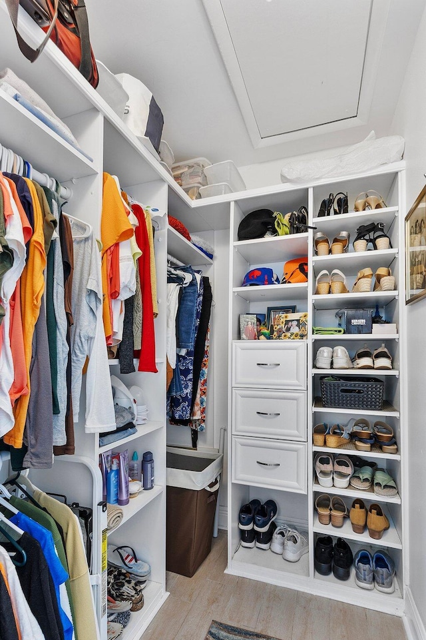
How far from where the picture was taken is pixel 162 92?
75.1 inches

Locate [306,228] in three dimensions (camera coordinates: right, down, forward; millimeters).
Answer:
(548, -535, 2051)

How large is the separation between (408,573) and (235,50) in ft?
8.52

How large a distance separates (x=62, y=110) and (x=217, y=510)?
244cm

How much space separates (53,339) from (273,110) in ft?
5.89

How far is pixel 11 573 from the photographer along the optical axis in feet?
2.91

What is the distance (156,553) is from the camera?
1.78 metres

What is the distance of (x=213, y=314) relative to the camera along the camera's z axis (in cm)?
264

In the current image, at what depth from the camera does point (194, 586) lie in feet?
6.07

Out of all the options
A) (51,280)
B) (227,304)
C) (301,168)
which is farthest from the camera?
(227,304)

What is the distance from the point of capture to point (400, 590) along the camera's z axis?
67.6 inches

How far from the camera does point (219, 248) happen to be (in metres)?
2.69

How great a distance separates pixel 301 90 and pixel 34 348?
1861mm

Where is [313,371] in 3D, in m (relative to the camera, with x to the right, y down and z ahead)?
(0.55, 0.28, 1.92)

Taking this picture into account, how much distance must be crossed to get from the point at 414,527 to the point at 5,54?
7.98 feet

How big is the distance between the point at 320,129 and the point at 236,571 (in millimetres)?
2662

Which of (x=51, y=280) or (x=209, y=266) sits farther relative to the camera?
(x=209, y=266)

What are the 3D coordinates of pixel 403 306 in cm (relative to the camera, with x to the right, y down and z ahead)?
(97, -7, 178)

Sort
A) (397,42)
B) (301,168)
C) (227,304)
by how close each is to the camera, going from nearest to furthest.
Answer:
(397,42)
(301,168)
(227,304)

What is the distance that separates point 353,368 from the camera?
6.23 ft

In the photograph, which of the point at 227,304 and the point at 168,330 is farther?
the point at 227,304

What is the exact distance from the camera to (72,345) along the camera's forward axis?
1.21 m

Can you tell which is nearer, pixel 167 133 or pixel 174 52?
pixel 174 52
